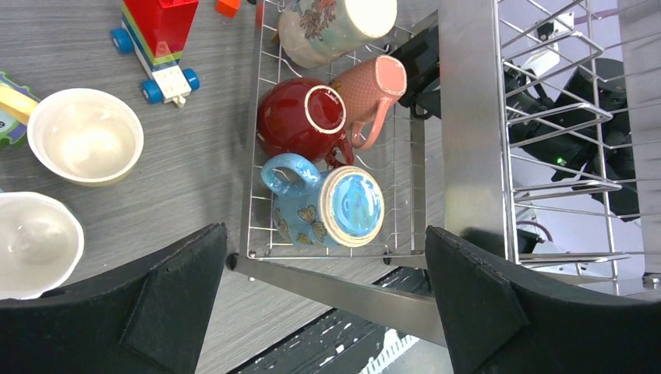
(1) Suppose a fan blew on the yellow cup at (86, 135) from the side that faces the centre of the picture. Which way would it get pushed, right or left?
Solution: left
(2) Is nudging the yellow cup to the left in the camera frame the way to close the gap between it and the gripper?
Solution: no
